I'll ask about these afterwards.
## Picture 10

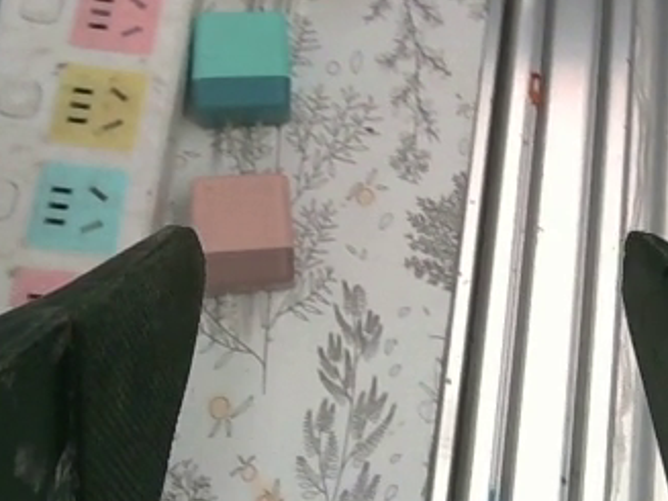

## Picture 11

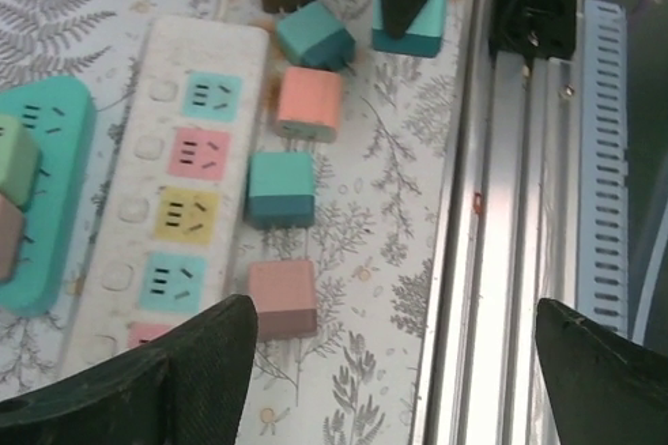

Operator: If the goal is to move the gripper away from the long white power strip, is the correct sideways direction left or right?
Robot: Right.
